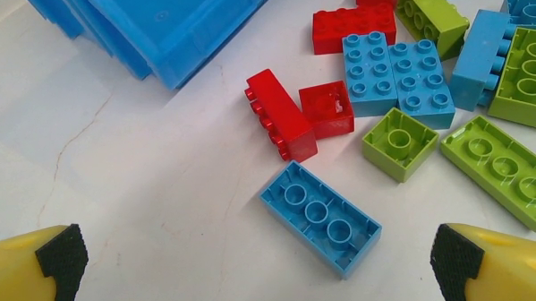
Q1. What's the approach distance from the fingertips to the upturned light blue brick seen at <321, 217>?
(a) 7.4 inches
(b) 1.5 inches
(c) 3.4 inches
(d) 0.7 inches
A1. c

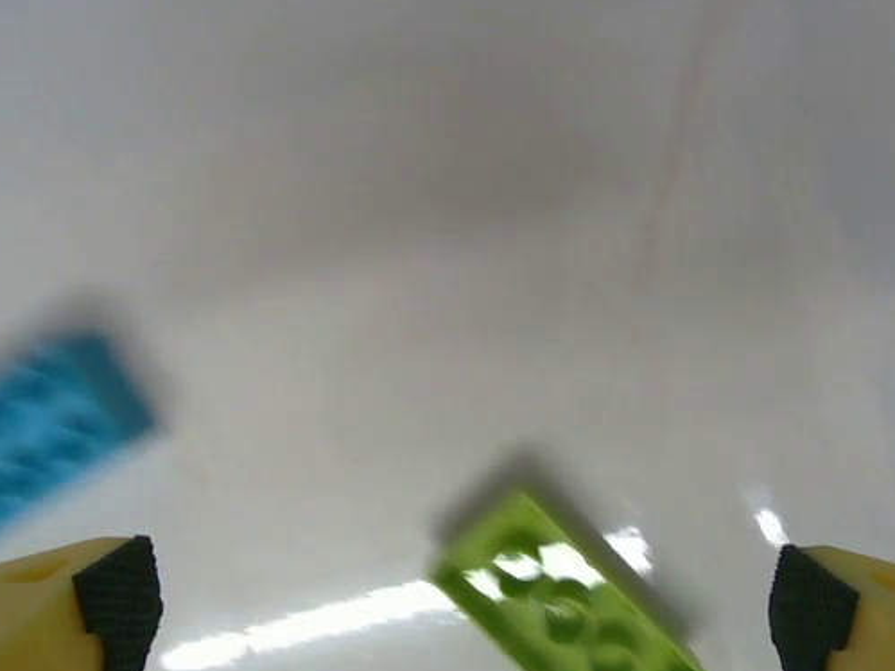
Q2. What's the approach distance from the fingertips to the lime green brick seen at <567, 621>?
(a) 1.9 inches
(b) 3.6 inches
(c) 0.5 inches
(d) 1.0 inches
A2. a

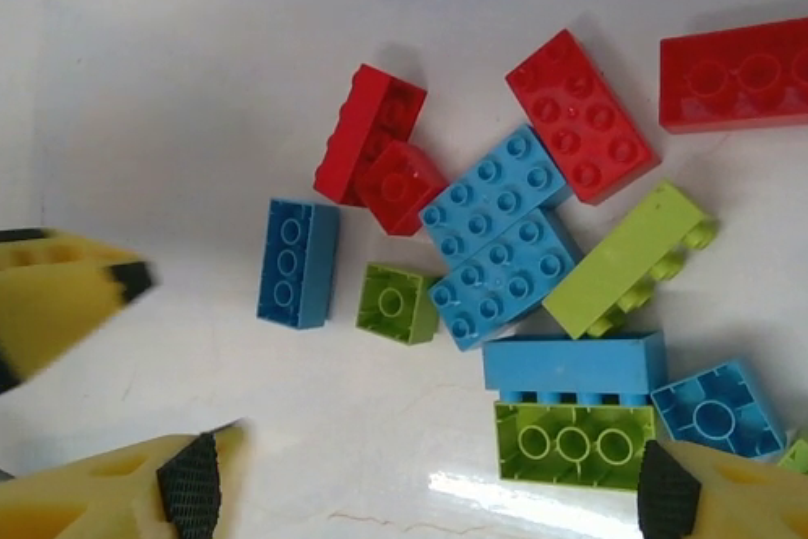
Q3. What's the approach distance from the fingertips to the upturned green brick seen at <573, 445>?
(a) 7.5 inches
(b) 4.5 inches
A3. b

